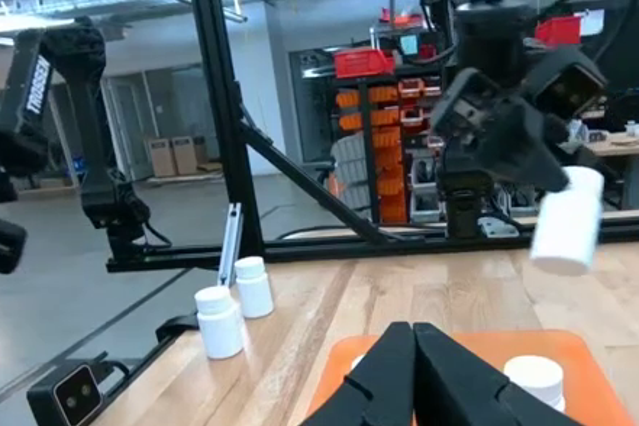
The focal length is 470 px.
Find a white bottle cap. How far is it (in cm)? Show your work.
Pixel: (529, 371)
Edge pixels: (513, 359), (562, 390)
Apparent span = √((562 − 513)² + (390 − 359)²) = 58 px
True span ≈ 3.6 cm
Depth = focal length × true span / apparent span = 470 × 3.6 / 58 = 29.2 cm
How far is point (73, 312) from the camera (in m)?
2.833
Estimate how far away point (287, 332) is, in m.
0.548
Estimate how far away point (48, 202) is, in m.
5.192
